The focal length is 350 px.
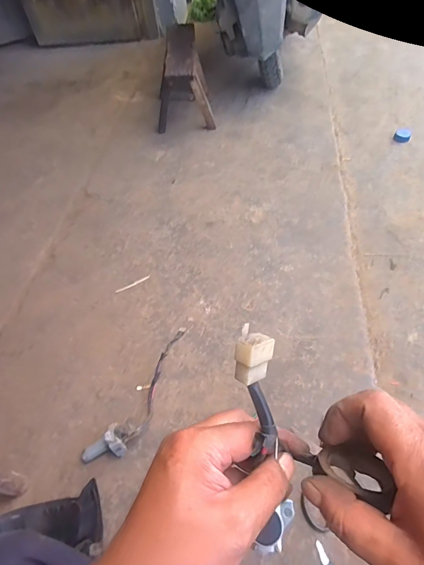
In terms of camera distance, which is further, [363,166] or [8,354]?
[363,166]

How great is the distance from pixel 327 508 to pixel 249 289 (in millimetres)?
782

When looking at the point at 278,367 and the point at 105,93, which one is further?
the point at 105,93

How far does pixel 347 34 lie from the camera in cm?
221.2

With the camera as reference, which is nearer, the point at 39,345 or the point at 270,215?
the point at 39,345

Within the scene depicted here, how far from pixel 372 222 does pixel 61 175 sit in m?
1.169

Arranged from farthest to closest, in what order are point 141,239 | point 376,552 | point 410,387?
point 141,239
point 410,387
point 376,552

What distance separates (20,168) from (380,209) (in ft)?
4.499

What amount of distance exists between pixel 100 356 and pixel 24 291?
0.363m

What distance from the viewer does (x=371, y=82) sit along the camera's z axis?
5.738ft

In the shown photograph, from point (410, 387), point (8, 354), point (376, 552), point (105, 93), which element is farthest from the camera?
point (105, 93)

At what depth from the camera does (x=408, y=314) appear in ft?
3.070

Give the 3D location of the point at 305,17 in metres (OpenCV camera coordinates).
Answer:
(0.392, -1.107, 1.477)

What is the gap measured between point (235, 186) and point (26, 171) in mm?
844

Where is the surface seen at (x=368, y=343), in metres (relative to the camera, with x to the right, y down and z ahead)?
(0.388, 0.153, 0.879)

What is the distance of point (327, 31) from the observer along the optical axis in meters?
2.287

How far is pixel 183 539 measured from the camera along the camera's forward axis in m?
0.193

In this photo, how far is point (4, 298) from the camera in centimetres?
103.9

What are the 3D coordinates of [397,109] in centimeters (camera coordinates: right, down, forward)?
(83.9, -78.5, 160.2)

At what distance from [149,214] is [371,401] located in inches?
42.29

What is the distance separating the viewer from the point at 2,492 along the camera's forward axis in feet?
2.171

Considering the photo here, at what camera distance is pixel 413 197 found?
48.06 inches

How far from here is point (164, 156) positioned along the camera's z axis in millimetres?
1433
